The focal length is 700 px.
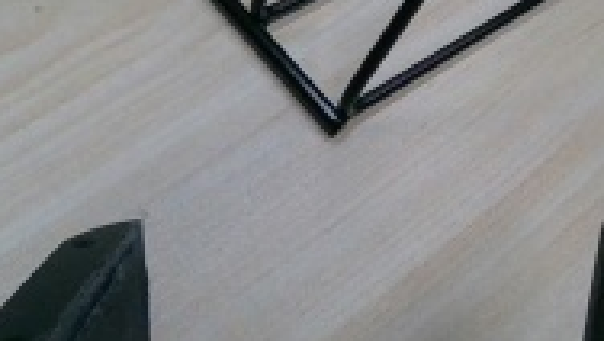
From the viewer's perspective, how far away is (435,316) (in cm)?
14.3

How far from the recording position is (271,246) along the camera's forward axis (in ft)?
0.48

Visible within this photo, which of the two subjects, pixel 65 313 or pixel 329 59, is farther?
pixel 329 59

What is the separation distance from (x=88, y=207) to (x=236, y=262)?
1.30 inches

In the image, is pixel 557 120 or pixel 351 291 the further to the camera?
pixel 557 120

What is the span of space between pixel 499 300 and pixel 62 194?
95 millimetres

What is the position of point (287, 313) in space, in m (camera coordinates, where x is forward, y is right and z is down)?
(0.140, -0.003, 0.029)

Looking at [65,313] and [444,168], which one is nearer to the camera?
[65,313]

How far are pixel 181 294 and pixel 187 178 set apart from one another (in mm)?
26

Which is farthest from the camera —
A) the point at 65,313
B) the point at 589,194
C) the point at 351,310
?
the point at 589,194

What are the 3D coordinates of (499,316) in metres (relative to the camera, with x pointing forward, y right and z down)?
(0.145, 0.042, 0.031)

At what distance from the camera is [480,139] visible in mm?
166

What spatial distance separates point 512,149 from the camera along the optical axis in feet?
0.55

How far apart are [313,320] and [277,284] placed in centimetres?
1.0

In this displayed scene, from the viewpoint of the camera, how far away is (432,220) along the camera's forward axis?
15.4cm

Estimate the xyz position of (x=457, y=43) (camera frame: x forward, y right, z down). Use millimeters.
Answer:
(178, 39, -32)

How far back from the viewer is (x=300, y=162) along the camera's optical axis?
0.516 ft

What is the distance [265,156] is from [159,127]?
2.4 centimetres

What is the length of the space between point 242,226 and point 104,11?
65mm

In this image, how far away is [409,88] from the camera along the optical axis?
0.563 ft

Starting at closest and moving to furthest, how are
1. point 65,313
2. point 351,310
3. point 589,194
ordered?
point 65,313 < point 351,310 < point 589,194

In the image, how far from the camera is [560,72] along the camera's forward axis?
18.0cm

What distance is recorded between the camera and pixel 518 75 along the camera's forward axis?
0.582 feet
